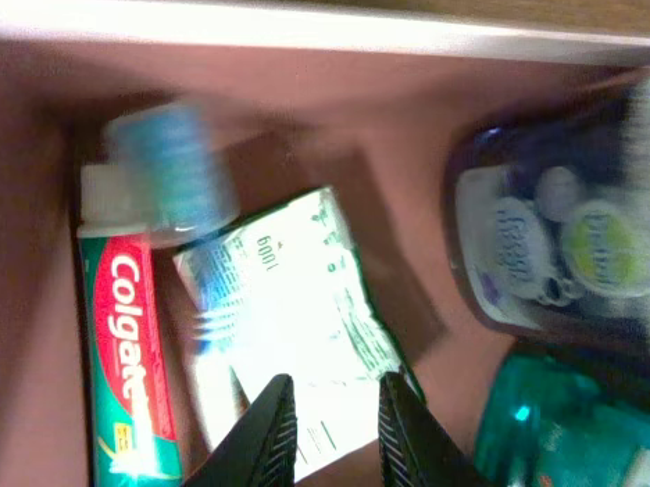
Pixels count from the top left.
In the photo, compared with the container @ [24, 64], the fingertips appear lower.
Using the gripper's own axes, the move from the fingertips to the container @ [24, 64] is 6.8 centimetres left, 6.3 centimetres up and 3.2 centimetres forward.
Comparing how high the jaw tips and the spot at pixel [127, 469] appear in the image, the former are higher.
